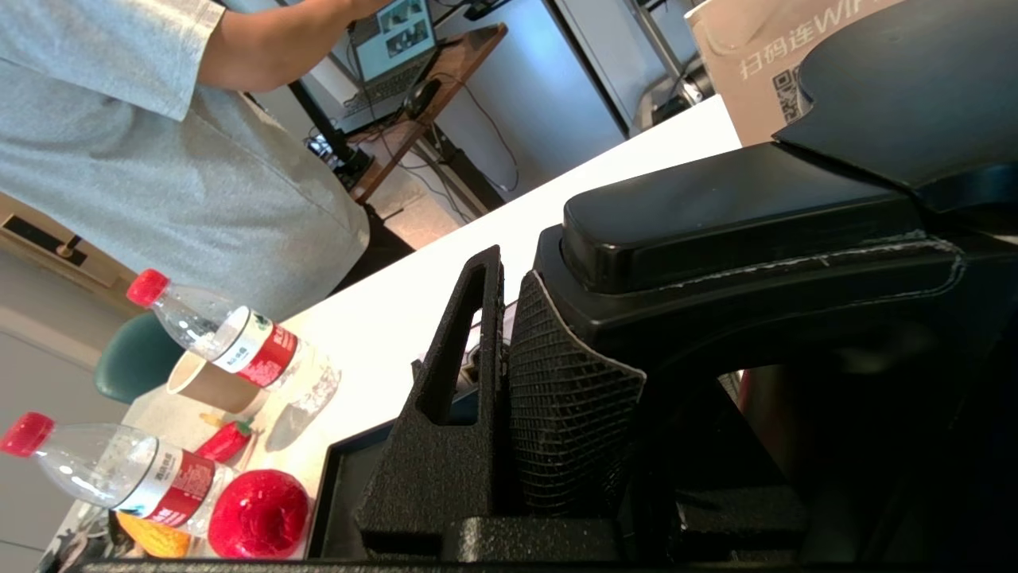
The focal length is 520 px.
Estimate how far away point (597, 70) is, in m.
1.606
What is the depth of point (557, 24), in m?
1.487
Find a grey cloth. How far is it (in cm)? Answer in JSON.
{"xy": [146, 156], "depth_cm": 70.5}
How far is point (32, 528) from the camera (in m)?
1.532
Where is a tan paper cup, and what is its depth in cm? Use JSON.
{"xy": [200, 380], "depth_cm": 58.8}
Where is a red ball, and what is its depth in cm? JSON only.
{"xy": [259, 514], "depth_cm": 41.6}
